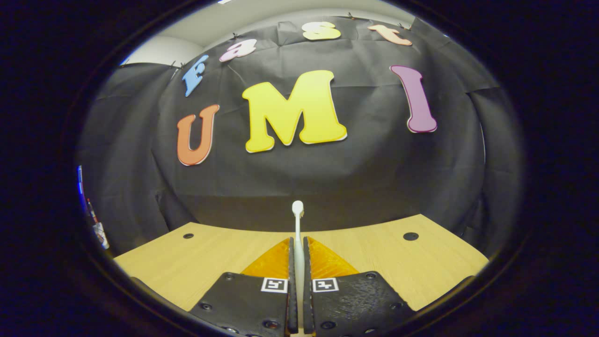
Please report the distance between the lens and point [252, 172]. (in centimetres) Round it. 52 cm
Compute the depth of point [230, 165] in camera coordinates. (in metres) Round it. 0.54 m
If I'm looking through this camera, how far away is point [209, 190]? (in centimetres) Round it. 56 cm
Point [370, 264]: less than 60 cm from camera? yes
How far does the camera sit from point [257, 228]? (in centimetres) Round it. 57 cm
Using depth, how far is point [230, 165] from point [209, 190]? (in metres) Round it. 0.17 m
